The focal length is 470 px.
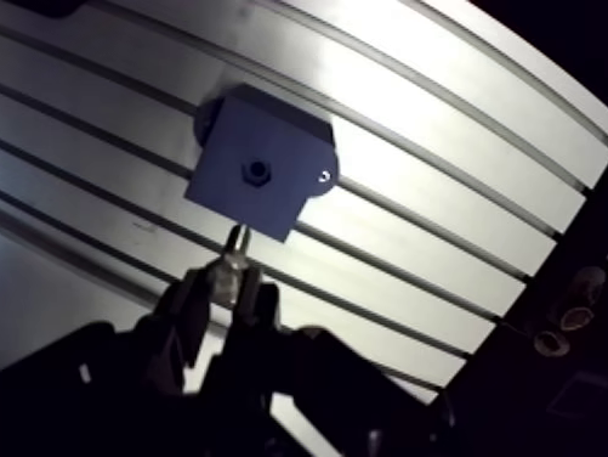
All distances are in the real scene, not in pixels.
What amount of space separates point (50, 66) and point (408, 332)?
1.320ft

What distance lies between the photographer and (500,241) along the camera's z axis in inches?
15.07

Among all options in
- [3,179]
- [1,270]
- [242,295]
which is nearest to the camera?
[242,295]

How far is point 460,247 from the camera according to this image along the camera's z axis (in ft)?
1.280

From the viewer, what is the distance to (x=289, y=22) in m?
0.316

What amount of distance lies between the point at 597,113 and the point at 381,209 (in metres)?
0.209

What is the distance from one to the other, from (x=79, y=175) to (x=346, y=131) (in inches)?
9.01

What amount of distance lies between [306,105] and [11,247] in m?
0.306

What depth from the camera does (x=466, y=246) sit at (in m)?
0.393

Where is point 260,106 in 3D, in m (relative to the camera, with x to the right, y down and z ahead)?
(-0.027, -0.077, 0.285)

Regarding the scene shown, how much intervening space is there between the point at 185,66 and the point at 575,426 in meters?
2.342

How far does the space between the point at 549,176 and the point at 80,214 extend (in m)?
0.411

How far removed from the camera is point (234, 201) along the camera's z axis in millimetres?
299

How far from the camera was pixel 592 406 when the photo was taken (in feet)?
5.880

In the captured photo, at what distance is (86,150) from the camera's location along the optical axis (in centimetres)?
35.9

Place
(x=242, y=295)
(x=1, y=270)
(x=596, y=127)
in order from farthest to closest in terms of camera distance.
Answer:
(x=1, y=270), (x=596, y=127), (x=242, y=295)

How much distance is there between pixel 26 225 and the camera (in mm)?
391

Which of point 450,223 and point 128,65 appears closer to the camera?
point 128,65

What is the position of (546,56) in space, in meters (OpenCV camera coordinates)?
(0.192, -0.138, 0.316)

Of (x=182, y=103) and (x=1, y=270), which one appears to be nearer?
(x=182, y=103)

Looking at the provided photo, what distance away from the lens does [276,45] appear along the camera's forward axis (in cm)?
32.3

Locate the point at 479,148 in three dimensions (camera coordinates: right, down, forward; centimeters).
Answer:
(14.0, -6.4, 35.0)

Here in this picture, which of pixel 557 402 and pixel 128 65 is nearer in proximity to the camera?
pixel 128 65
